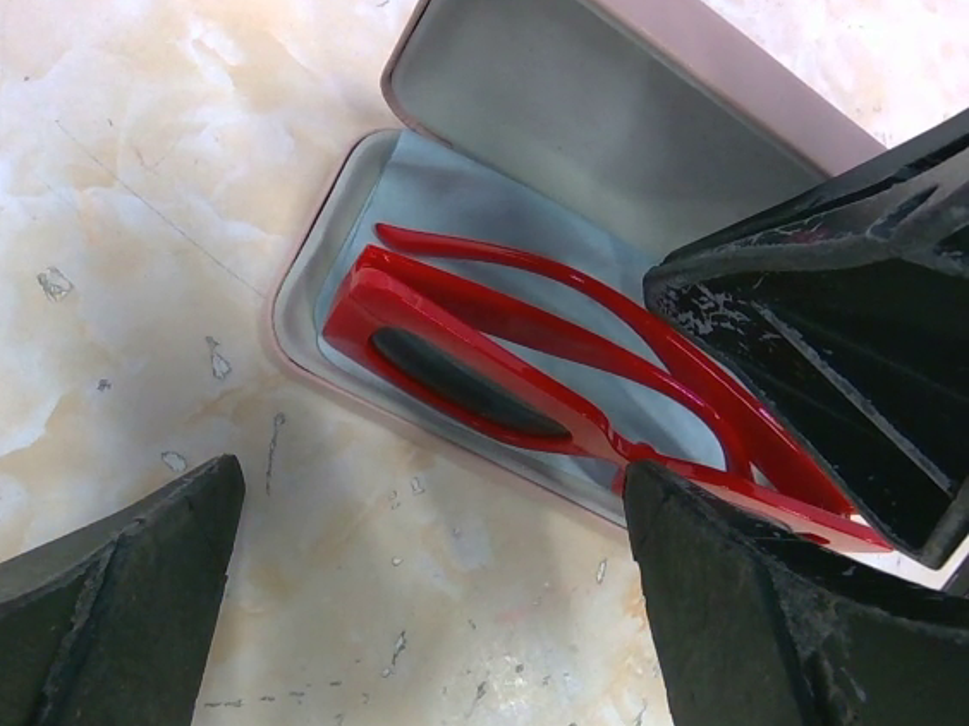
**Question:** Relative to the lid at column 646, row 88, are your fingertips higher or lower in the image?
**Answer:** lower

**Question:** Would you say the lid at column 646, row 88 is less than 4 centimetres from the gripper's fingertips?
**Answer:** no

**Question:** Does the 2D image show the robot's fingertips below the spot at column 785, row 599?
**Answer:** no

